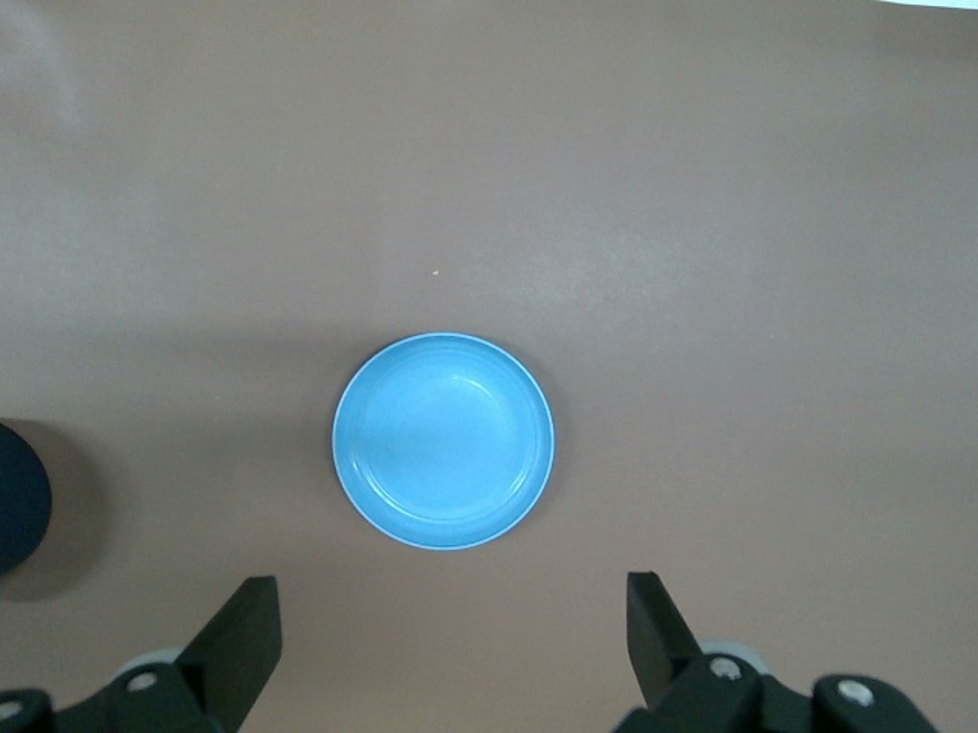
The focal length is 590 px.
To be level with the plate at (x=443, y=426), the gripper must still advance 37.9 cm.
Relative to my fingers, the plate at (x=443, y=426) is on my left.
